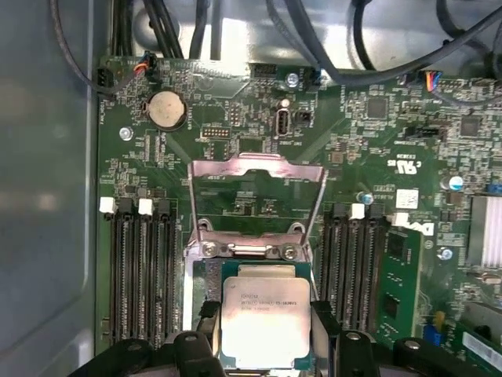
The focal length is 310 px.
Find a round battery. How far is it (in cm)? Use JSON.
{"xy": [167, 108], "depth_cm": 17.3}
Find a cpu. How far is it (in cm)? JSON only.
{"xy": [263, 310], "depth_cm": 14.9}
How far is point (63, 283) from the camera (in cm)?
15.4
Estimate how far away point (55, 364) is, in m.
0.15
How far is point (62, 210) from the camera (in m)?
0.15
